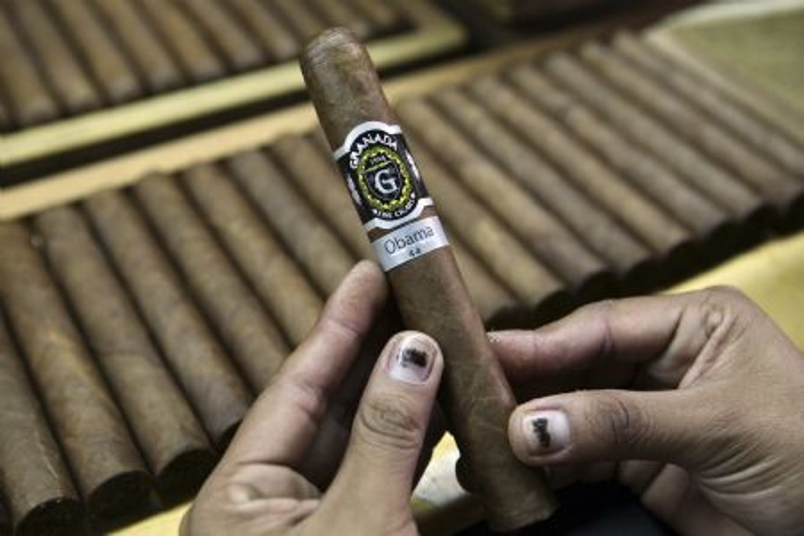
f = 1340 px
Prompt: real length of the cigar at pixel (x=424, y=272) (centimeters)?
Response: 14.8 centimeters or so.

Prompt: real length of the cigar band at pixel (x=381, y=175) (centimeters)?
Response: 3.0 centimeters or so.

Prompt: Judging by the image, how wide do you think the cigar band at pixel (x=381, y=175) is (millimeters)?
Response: About 20 millimeters.

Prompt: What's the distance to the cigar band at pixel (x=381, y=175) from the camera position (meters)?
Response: Its depth is about 0.374 meters.

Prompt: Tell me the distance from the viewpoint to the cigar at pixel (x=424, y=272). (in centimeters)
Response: That's 37.2 centimeters.

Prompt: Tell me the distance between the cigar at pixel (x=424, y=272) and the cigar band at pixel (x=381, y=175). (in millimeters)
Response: It comes to 30 millimeters.

